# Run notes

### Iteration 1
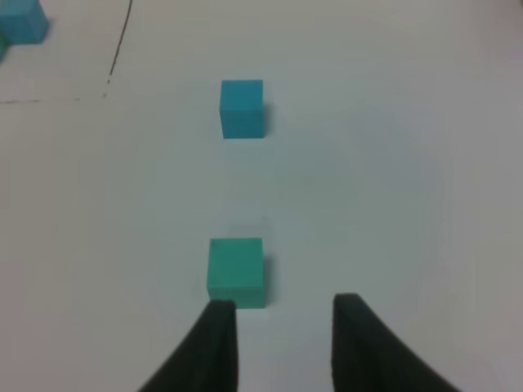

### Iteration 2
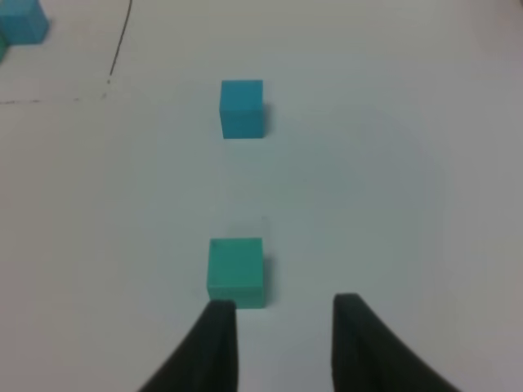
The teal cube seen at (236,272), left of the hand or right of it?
Left.
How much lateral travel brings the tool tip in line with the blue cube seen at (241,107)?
2.0 centimeters to the left.
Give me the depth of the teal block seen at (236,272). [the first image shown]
35.3 centimeters.
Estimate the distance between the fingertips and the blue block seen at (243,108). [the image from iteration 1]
35.2 centimeters.
